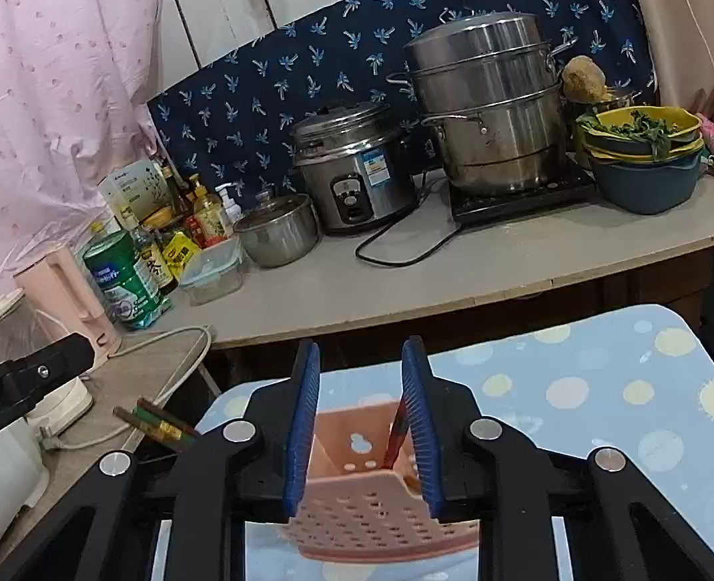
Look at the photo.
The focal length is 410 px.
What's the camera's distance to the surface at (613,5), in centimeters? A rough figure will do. Approx. 67 cm.
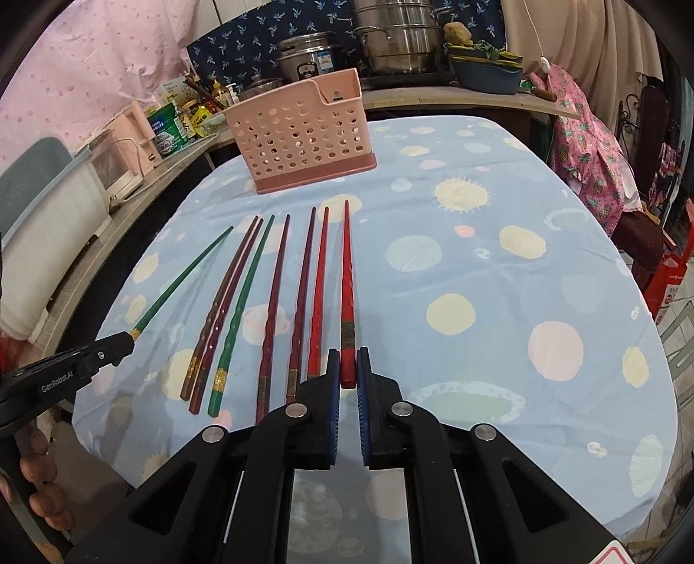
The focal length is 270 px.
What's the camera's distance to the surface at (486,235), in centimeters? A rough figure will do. Approx. 22 cm.
